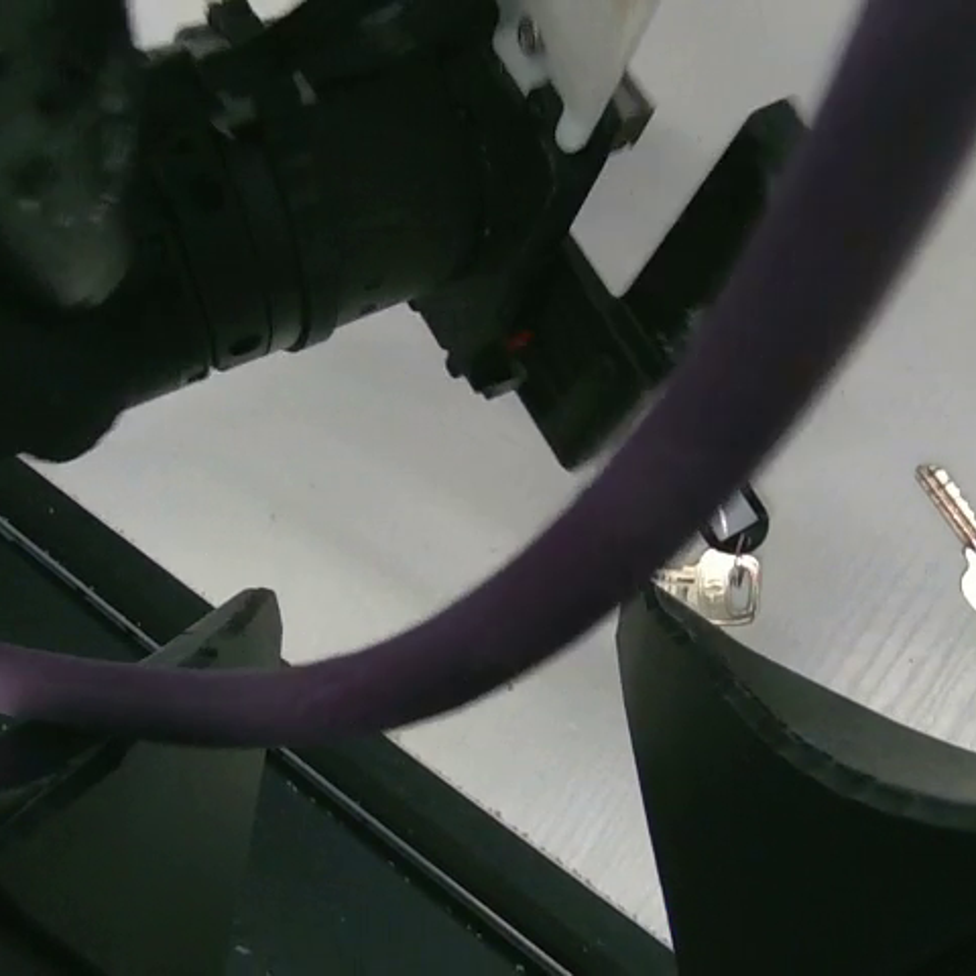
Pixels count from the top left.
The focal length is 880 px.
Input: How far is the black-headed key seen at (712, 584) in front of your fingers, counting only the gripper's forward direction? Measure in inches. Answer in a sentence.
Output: In the pointing direction, the distance still to close between the jaws and the black-headed key seen at (712, 584) is 3.2 in.
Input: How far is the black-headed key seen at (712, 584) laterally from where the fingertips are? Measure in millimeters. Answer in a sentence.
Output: Relative to the jaws, the side-to-side position of the black-headed key seen at (712, 584) is 86 mm to the right.
